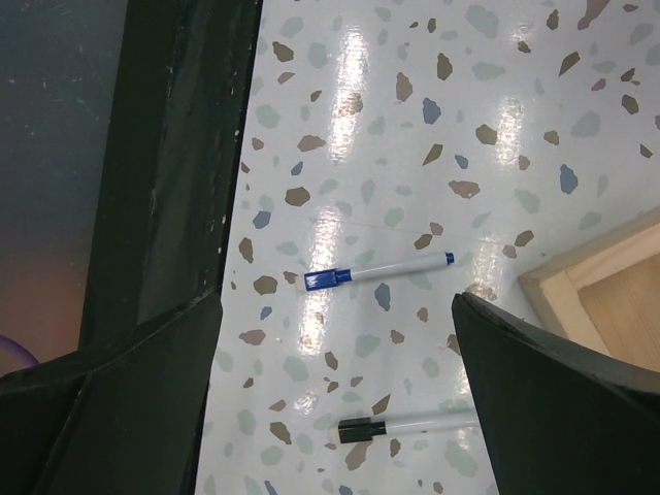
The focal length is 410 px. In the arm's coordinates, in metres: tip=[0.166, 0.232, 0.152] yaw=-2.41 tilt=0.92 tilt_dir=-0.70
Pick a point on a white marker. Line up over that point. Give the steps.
White marker: pixel (363, 428)
Where the gripper would land: (372, 284)
Error right in the image ≈ -0.005 m
Error up in the image ≈ -0.100 m
Image right, in the arm's axes = (cos(yaw), sin(yaw)) = (cos(-2.41), sin(-2.41)) = (-0.744, -0.668)
Image up, in the arm's axes = (-sin(yaw), cos(yaw)) = (0.668, -0.744)
Move = error right * image right + error up * image up = -0.005 * (-0.744, -0.668) + (-0.100) * (0.668, -0.744) = (-0.063, 0.078) m
New position = tip + move = (0.166, 0.232) + (-0.063, 0.078) = (0.103, 0.310) m
Distance to move = sqrt((-0.063)^2 + 0.078^2) = 0.100 m
Already lined up (within 0.02 m)? 0.100 >= 0.02, so no
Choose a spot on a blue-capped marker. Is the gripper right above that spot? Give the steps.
Blue-capped marker: pixel (326, 278)
Where the gripper would land: (372, 284)
Error right in the image ≈ -0.032 m
Error up in the image ≈ 0.003 m
Image right, in the arm's axes = (cos(yaw), sin(yaw)) = (cos(-2.41), sin(-2.41)) = (-0.744, -0.668)
Image up, in the arm's axes = (-sin(yaw), cos(yaw)) = (0.668, -0.744)
Move = error right * image right + error up * image up = -0.032 * (-0.744, -0.668) + 0.003 * (0.668, -0.744) = (0.026, 0.019) m
New position = tip + move = (0.166, 0.232) + (0.026, 0.019) = (0.192, 0.251) m
Distance to move = sqrt(0.026^2 + 0.019^2) = 0.032 m
Lined up (within 0.02 m)? 0.032 >= 0.02, so no
